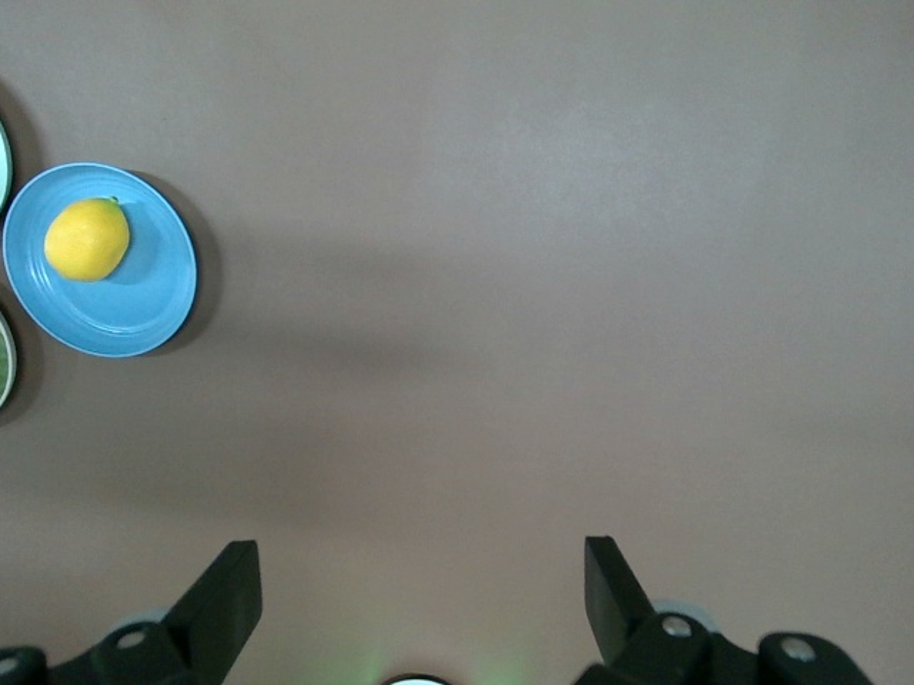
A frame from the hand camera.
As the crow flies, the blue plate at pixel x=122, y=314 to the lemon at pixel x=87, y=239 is 3.8 inches.
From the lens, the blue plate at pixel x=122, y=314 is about 23.1 inches away.
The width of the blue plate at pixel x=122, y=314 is 8.0 inches.
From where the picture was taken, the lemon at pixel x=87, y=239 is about 20.4 inches away.
